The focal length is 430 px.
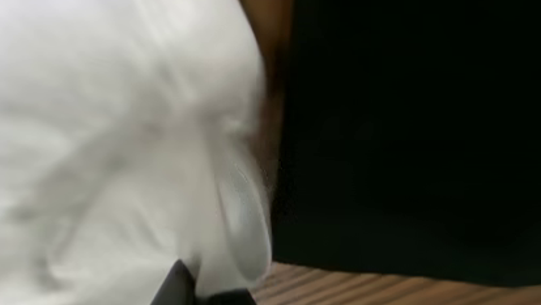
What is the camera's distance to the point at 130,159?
5.02 inches

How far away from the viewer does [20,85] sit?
12.1 centimetres

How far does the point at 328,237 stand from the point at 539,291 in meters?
0.066

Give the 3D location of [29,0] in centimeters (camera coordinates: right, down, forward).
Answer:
(-6.9, -4.3, 11.0)

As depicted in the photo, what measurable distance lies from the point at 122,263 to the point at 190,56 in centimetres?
7.5

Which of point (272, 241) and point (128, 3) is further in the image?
point (272, 241)

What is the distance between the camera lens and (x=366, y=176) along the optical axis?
0.395 feet

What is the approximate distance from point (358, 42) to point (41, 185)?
10.8 cm

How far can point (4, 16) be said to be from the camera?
112 mm

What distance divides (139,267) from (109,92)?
60 millimetres

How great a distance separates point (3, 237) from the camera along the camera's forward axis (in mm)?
141

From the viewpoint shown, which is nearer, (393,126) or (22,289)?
(393,126)

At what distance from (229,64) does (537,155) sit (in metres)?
0.080

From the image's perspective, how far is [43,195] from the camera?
134 millimetres

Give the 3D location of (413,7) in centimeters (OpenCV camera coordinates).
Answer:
(3.4, -3.5, 10.4)

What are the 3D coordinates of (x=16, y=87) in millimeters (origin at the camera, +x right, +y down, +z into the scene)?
(-79, -20, 121)

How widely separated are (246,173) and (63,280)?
0.080 meters

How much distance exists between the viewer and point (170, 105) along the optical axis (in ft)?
0.392

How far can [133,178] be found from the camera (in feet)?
0.424

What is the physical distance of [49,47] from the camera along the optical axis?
0.379 ft
